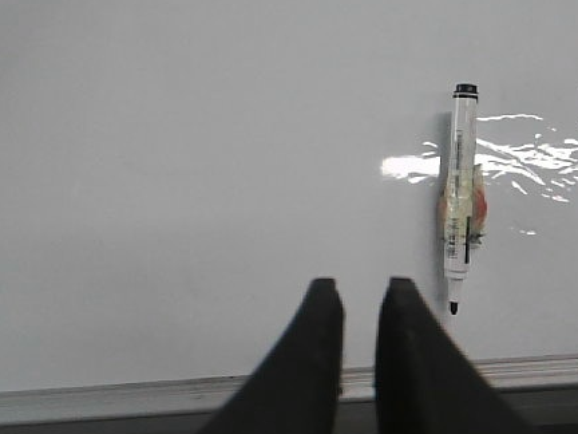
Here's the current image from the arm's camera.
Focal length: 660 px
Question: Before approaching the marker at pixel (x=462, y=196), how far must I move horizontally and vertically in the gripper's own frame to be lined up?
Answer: 2.5 inches right, then 3.8 inches down

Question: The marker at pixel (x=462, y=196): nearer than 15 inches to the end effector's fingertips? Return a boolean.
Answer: True

